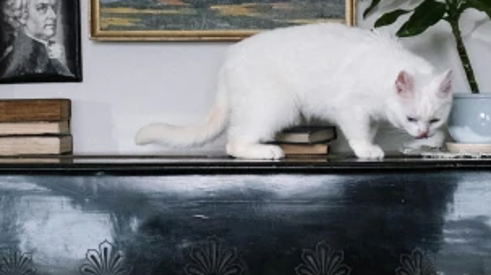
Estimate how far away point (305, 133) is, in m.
2.693
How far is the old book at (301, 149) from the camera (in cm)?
266.2
